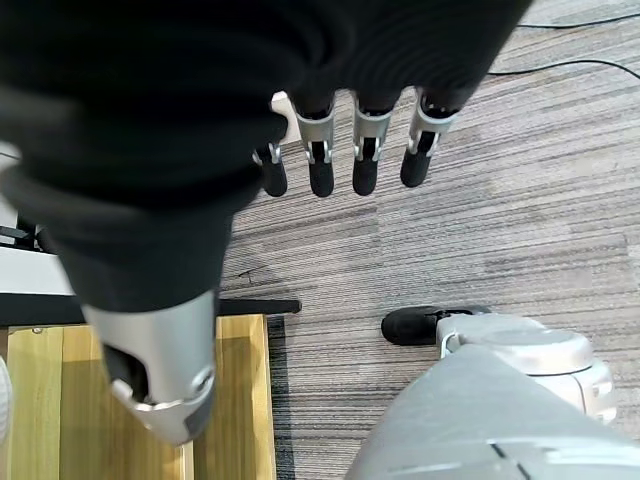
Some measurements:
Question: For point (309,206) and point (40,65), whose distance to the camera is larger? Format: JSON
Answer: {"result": "point (309,206)"}

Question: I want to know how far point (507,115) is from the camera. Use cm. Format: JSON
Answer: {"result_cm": 56.1}

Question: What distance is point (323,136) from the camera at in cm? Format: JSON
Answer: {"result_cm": 14.2}

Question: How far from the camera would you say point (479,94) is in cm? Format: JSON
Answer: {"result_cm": 58.4}

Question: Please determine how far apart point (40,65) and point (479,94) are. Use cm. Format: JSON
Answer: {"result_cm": 70.8}

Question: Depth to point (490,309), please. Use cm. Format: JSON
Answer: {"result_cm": 52.4}

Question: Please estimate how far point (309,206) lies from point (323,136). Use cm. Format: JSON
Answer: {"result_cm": 53.7}

